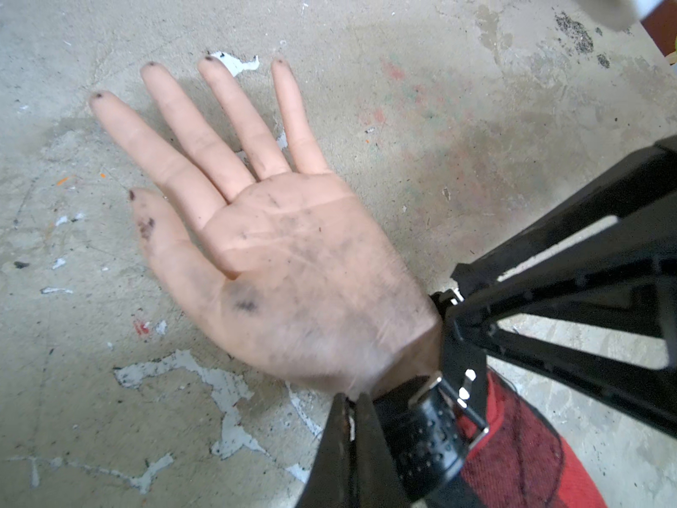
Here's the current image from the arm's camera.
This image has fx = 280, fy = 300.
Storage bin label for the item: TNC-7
Would you say the spot @ column 479, row 154 lies more than 13 cm from where the camera is? True or false?
Answer:
true
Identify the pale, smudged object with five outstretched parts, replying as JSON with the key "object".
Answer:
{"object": "hand"}
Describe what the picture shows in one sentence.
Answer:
An open, palm-up hand with dark smudges and a black buckled strap at its wrist lies on a worn, paint-flecked grey surface, with black gripper parts in the foreground.
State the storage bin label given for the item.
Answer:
TNC-7
How distant is pixel column 337, row 190 from the spot @ column 479, row 154? Answer in a sentence.
Answer:
The Euclidean distance from the spot @ column 479, row 154 to pixel column 337, row 190 measures 15.3 cm.
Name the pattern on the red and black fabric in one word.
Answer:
Plaid
